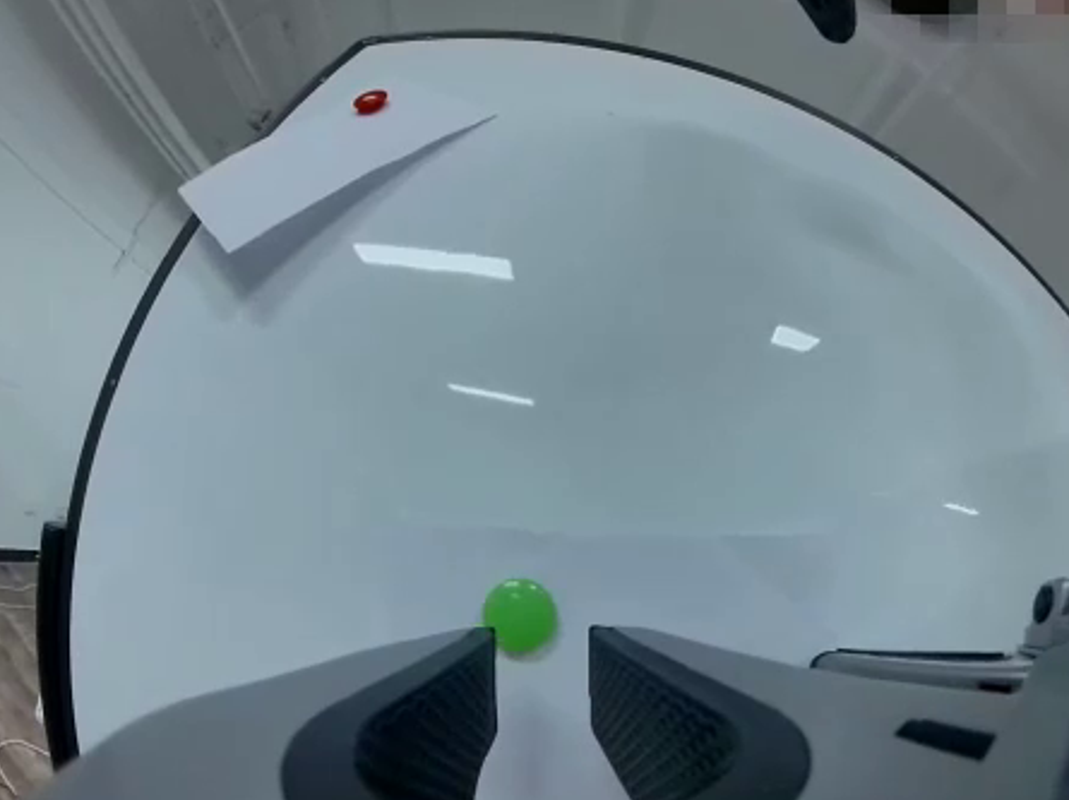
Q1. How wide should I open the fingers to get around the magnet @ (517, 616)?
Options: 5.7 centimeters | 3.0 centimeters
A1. 3.0 centimeters

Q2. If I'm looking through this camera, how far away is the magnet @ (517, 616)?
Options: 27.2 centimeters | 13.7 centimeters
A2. 13.7 centimeters

